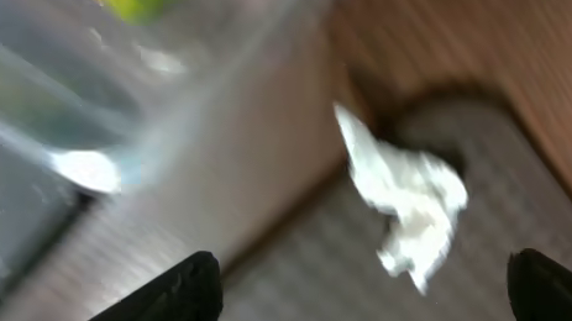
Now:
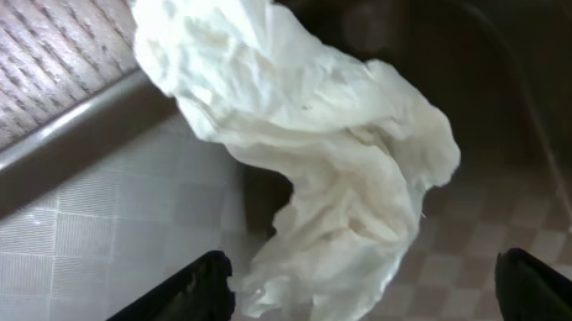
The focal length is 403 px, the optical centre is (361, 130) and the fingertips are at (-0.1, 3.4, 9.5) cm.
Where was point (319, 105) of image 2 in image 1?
[404, 183]
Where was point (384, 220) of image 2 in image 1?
[435, 224]
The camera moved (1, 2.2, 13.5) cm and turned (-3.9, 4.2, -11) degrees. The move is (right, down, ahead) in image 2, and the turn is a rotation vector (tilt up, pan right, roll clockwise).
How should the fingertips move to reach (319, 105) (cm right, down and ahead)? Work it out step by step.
In image 1: (404, 183)
Lens distortion: small
With the camera's turn undone = (404, 183) rotated by (3.9, -4.2, 11) degrees = (366, 160)
Shift in y = 160 - 105 = 55 px
Pixels from centre = 160 - 130 = 30 px
Depth = (focal length * move down - pixels from centre * move ahead) / shift = (403 * 2.2 - 30 * 13.5) / 55 = (886.6 - 405) / 55 = 481.6 / 55 = 8.8 cm
Right of the camera = (x - centre x) * depth / focal length = (319 - 361) * 8.8 / 403 = -0.9 cm
Down from the camera = (y - centre y) * depth / focal length = (105 - 130) * 8.8 / 403 = -0.5 cm
Offset = (right, down, depth) - fingertips = (-0.9, -0.5, 8.8) - (-0.1, 3.4, 9.5) = (-0.8, -3.9, -0.7) cm
Between the fingers? no
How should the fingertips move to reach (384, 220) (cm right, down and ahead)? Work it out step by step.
In image 1: (435, 224)
Lens distortion: small, but the point shifts too little to triangulate reliably
Estimated depth ≈ 8.8 cm
Right of the camera = (x - centre x) * depth / focal length = (384 - 361) * 8.8 / 403 = 0.5 cm
Down from the camera = (y - centre y) * depth / focal length = (220 - 130) * 8.8 / 403 = 2.0 cm
Offset = (right, down, depth) - fingertips = (0.5, 2.0, 8.8) - (-0.1, 3.4, 9.5) = (0.6, -1.4, -0.7) cm
Between the fingers? maybe
